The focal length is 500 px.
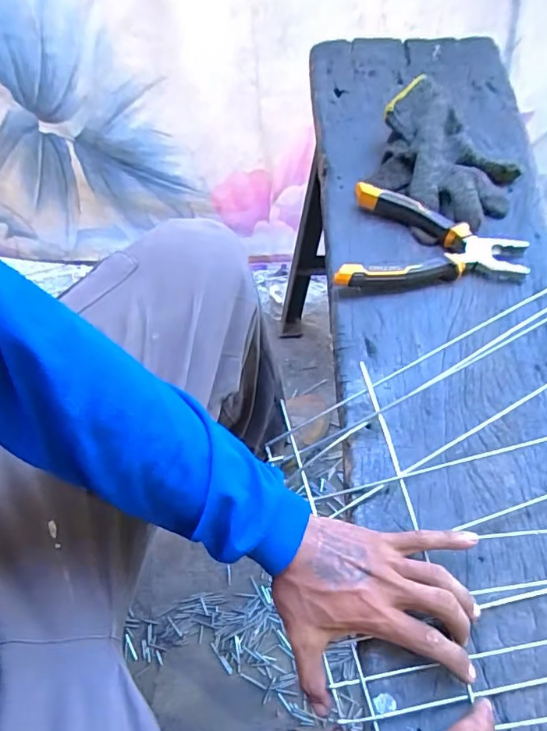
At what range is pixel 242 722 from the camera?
62.1 centimetres

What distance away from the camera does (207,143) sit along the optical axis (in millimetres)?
983

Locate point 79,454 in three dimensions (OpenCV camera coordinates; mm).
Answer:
(-113, 57, 286)

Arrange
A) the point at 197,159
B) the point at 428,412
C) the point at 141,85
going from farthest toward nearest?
the point at 197,159 > the point at 141,85 > the point at 428,412

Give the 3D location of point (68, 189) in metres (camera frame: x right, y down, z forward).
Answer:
(-0.347, -0.265, 0.950)

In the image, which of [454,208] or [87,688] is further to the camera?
[454,208]

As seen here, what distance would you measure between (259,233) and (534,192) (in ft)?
1.826

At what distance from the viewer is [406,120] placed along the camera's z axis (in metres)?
0.639

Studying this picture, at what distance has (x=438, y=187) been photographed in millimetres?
604

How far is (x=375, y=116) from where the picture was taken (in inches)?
26.94

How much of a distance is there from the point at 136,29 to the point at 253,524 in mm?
787

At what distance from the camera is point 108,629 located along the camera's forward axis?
334 mm

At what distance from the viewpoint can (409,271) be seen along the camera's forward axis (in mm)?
538

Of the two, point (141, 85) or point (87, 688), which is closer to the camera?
point (87, 688)

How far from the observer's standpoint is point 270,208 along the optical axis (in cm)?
108.2

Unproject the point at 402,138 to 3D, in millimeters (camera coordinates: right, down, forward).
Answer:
(139, -223, 629)

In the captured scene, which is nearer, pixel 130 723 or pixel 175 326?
pixel 130 723

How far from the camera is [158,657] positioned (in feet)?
2.219

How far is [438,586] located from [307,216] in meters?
0.680

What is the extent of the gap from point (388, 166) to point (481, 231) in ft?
0.404

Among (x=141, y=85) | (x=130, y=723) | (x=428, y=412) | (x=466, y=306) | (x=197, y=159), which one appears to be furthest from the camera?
(x=197, y=159)

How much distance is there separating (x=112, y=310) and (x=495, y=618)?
0.392 metres

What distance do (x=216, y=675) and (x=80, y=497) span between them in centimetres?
47.2
